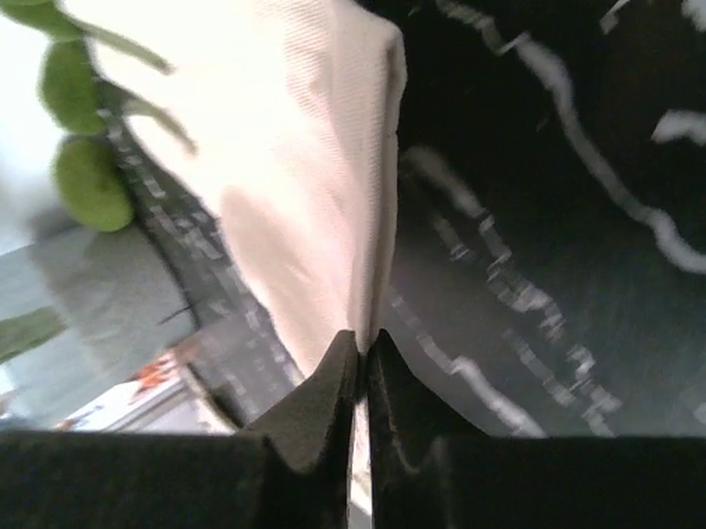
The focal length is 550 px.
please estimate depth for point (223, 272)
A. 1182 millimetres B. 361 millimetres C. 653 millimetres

B.

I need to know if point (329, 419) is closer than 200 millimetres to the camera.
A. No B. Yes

B.

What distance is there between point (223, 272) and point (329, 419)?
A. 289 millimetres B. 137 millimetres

A.

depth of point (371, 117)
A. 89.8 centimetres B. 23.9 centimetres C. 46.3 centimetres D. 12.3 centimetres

D.

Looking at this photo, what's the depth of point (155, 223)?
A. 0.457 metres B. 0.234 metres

A.

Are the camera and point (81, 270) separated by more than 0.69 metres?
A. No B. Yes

A.

